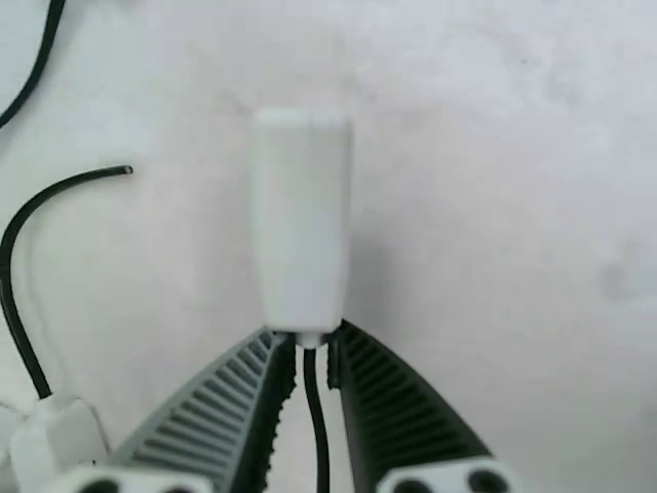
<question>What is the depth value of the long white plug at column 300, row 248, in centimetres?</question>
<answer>11.3 centimetres</answer>
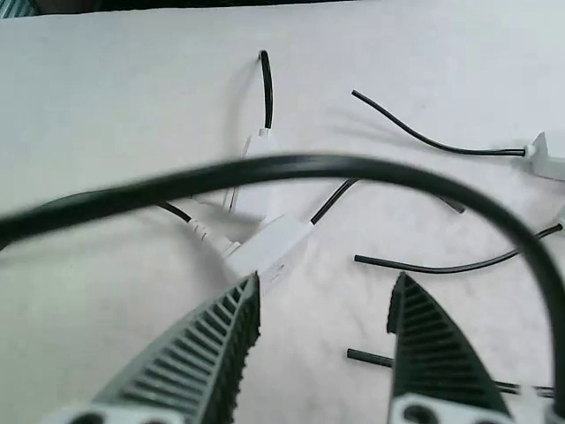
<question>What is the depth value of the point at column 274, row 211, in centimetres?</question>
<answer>22.4 centimetres</answer>
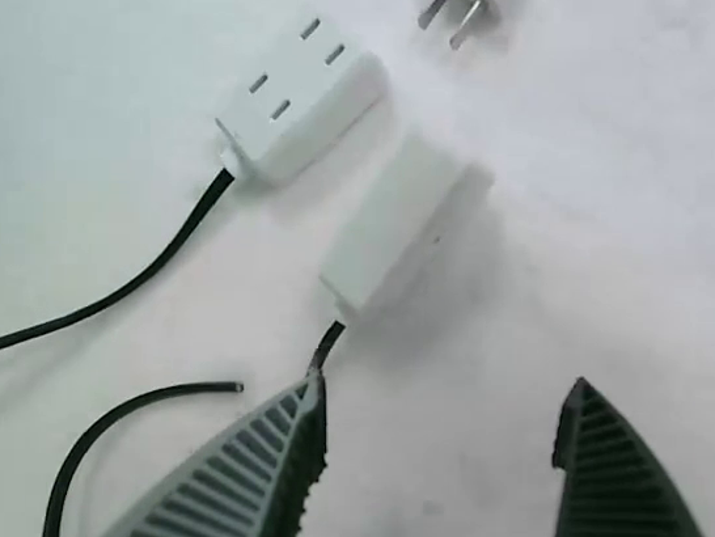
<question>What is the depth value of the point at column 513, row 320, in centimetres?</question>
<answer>15.0 centimetres</answer>
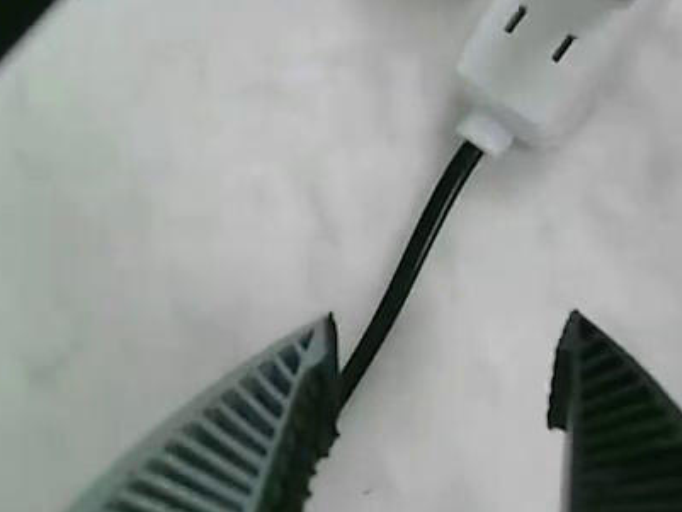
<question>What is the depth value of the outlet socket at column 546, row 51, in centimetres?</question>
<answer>14.0 centimetres</answer>
